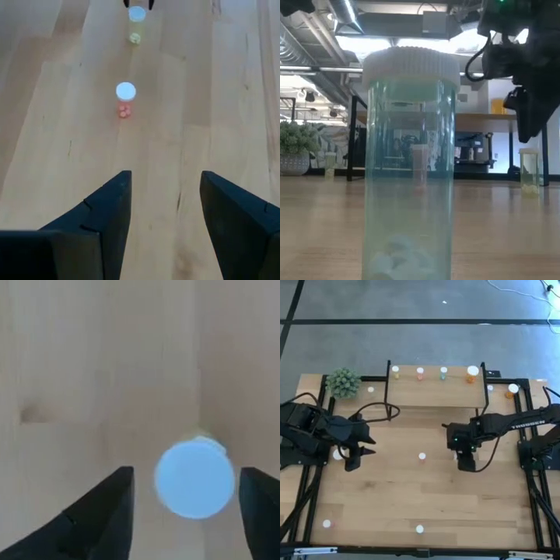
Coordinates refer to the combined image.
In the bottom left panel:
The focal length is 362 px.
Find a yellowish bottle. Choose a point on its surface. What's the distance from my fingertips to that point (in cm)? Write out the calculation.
Where the fingertips would meet: pixel (188, 488), depth ≈ 10.9 cm
Yellowish bottle: pixel (195, 478), depth ≈ 11.7 cm
Forward = object depth - fingertip depth = 11.7 - 10.9 = 0.8 cm
Right of the fingertips ≈ 0.3 cm
Down from the fingertips ≈ -0.2 cm
Total distance = √(forward² + right² + down²) = √(0.8² + 0.3² + (-0.2)²) = 0.9 cm
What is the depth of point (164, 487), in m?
0.118
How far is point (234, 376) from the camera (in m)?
0.174
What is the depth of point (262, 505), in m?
0.090
